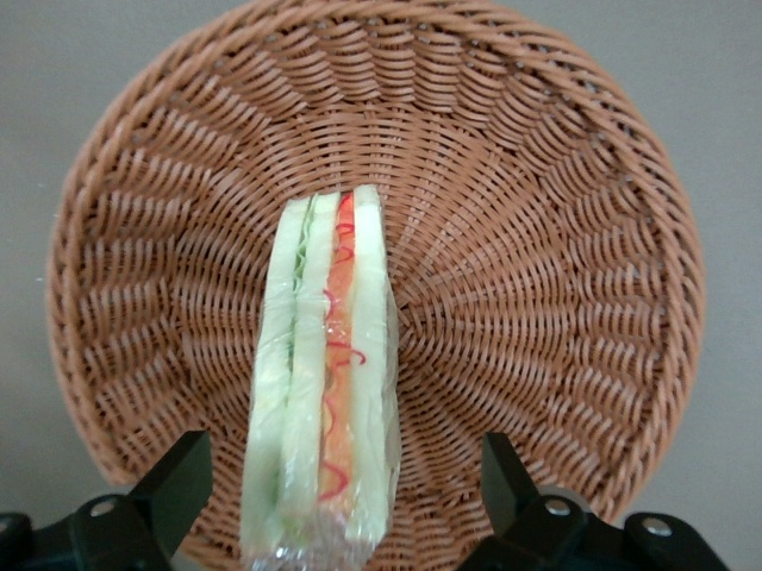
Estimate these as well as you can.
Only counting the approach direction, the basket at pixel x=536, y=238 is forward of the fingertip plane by 3.4 in.
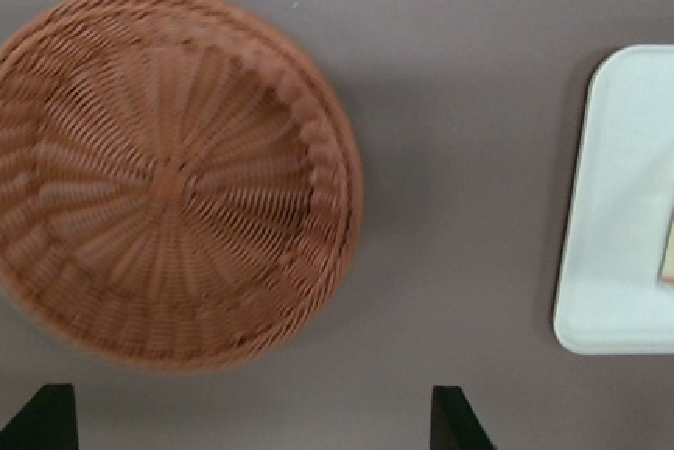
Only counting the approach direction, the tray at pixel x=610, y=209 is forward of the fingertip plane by 13.2 in.
